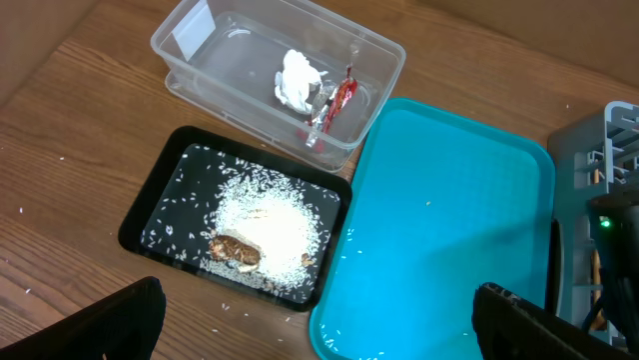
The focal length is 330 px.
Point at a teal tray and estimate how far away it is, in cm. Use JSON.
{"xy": [446, 228], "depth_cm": 48.0}
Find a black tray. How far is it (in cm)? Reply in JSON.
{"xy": [190, 140], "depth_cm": 48.2}
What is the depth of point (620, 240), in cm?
26.1
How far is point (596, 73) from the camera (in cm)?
60.7
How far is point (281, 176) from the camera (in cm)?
47.9
